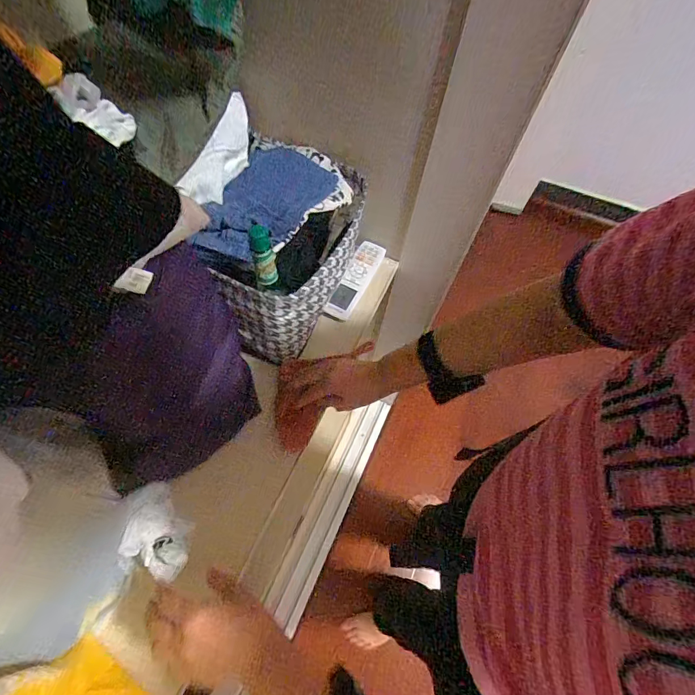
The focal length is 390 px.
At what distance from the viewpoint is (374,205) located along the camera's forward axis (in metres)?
0.651

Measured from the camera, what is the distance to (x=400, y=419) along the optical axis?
3.986ft

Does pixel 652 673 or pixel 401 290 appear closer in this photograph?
pixel 652 673

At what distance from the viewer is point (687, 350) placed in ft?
0.726

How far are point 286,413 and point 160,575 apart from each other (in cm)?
24.5

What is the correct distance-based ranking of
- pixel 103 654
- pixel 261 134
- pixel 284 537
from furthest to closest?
pixel 284 537 > pixel 261 134 > pixel 103 654

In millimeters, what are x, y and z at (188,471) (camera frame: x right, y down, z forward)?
(-215, 168, 506)

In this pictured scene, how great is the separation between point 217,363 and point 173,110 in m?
0.328

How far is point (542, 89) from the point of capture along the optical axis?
1.373 feet

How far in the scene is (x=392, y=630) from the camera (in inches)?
40.59

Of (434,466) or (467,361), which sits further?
(434,466)

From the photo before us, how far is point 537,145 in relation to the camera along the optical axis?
1.643 feet

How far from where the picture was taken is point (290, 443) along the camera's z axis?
552 millimetres

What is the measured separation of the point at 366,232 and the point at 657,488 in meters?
0.582

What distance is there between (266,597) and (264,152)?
104.4 cm

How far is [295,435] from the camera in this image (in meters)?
0.553

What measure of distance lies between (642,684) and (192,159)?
2.124ft

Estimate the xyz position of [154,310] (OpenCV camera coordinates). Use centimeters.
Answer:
(-22.7, -4.2, 44.8)

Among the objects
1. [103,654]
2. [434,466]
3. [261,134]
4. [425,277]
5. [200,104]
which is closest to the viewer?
[103,654]

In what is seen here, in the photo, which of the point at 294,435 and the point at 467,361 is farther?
the point at 294,435

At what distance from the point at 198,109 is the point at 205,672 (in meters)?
0.625

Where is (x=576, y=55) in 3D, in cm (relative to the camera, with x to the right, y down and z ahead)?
(21.2, -27.2, 38.5)

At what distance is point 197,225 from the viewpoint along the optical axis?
1.315 ft
